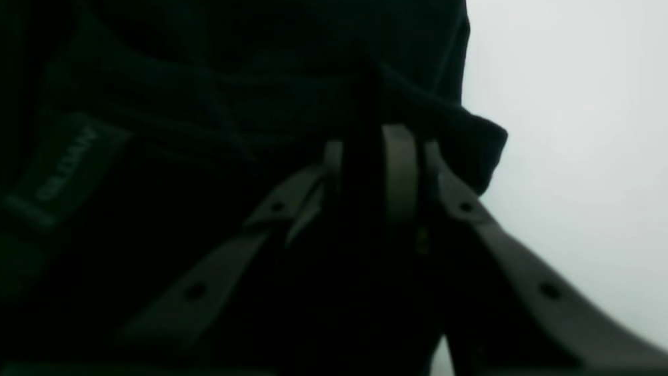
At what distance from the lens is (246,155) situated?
147 mm

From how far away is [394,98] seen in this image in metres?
0.13

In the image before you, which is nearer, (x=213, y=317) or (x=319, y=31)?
(x=213, y=317)

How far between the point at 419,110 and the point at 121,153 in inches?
4.85

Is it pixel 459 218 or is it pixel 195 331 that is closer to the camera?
pixel 195 331

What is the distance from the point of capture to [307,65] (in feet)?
0.49

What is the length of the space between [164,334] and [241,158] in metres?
0.10

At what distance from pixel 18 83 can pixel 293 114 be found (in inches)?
5.40

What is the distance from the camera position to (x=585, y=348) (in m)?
0.05

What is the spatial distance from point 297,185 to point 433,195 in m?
0.04

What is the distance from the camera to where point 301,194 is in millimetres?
93

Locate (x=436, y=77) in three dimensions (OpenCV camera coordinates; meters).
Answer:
(0.039, -0.043, 0.133)

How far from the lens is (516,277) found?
6.1 cm

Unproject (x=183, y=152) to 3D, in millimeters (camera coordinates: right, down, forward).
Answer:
(-61, -15, 156)

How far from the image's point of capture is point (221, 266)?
0.234ft

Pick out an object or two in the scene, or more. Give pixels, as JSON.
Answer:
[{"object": "neck label", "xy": [67, 172]}]

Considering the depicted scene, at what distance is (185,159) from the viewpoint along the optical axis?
6.13 inches
